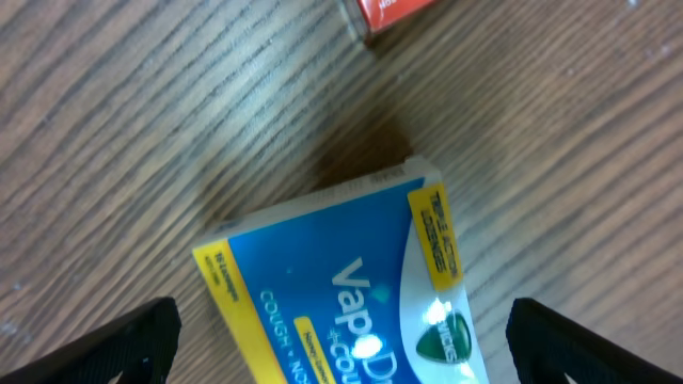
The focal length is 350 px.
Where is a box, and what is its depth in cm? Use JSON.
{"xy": [331, 270], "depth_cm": 10.8}
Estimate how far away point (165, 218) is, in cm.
13.3
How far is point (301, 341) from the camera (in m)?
0.11
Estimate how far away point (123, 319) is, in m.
0.08
